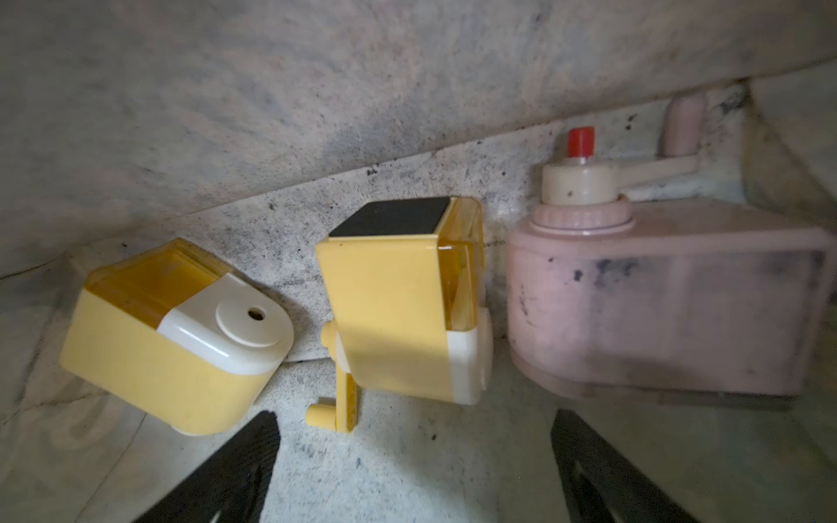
1. to reach the yellow pencil sharpener @ (x=178, y=338) the gripper should move how much each direction in its frame
[A] right 10.3 cm, up 0.3 cm, forward 3.5 cm [B] left 10.3 cm, up 0.3 cm, forward 3.5 cm
B
